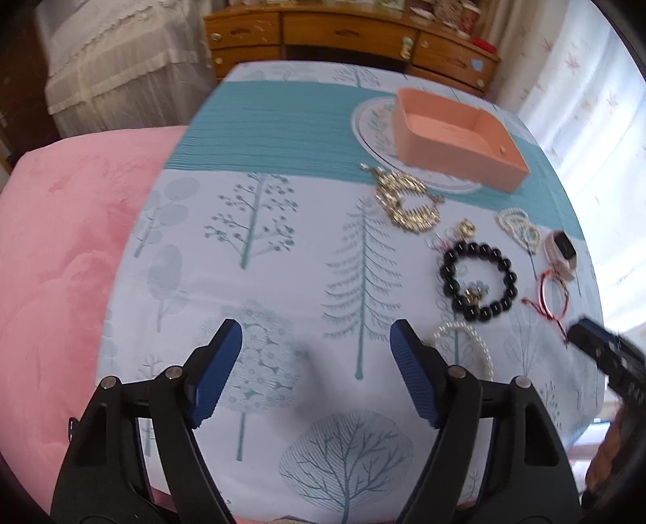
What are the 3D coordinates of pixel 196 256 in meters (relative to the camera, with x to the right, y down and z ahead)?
(-0.107, 0.003, 0.203)

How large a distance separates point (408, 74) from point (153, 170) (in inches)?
36.60

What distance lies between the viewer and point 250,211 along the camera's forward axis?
0.226 metres

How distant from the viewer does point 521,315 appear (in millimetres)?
184

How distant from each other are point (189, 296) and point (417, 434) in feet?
0.712

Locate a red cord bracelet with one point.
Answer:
[551, 292]

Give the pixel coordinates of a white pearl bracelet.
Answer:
(468, 343)

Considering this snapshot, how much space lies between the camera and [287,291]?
193 millimetres

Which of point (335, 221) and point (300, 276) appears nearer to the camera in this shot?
point (300, 276)

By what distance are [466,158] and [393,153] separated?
0.089m

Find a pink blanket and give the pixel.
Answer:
(61, 250)

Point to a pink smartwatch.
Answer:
(563, 252)

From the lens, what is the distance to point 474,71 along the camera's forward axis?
61.0cm

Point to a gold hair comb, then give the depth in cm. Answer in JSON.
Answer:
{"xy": [406, 204], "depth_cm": 23.6}

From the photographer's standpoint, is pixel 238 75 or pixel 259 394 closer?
pixel 259 394

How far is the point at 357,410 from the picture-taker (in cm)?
15.4

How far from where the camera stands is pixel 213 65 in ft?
2.646

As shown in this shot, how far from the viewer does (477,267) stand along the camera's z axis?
0.679 ft

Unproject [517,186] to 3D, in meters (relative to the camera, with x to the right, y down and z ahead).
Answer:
(0.267, -0.088, 0.240)

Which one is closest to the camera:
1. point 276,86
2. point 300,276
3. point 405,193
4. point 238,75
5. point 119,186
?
point 300,276

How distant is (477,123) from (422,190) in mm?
205

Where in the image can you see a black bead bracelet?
(479, 278)

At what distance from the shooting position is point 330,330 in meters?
0.180
